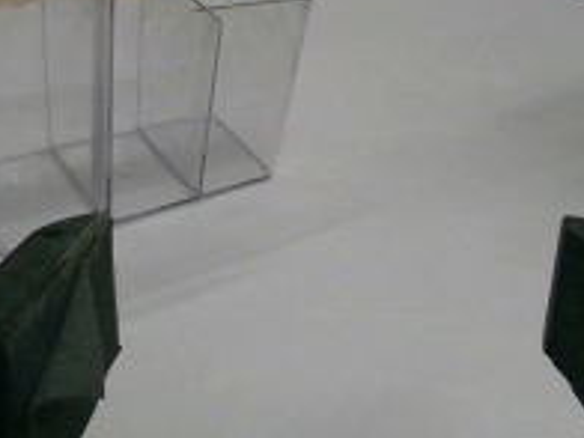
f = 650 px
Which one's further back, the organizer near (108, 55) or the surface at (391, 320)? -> The surface at (391, 320) is further away.
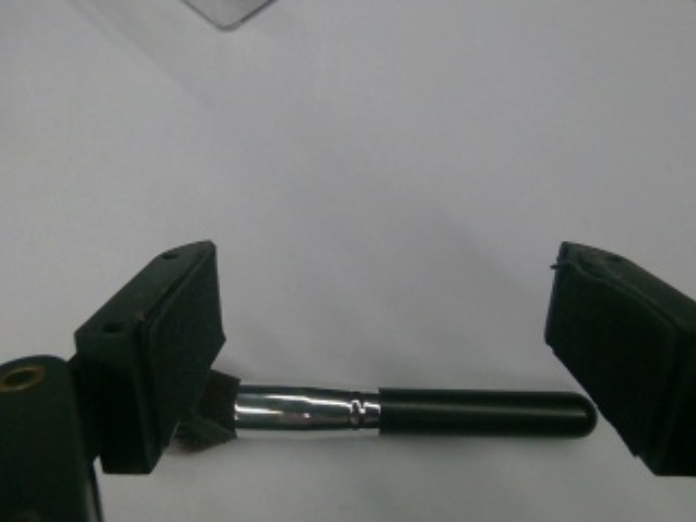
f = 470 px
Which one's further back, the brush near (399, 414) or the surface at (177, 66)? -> The surface at (177, 66) is further away.
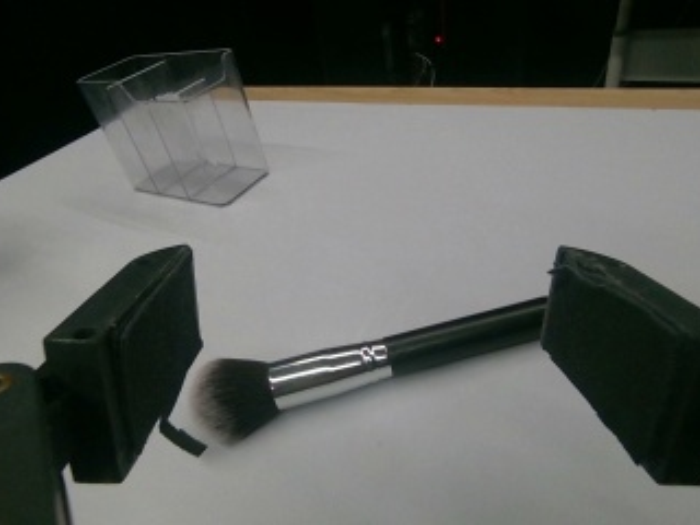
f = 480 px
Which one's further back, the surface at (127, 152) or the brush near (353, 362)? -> The surface at (127, 152) is further away.
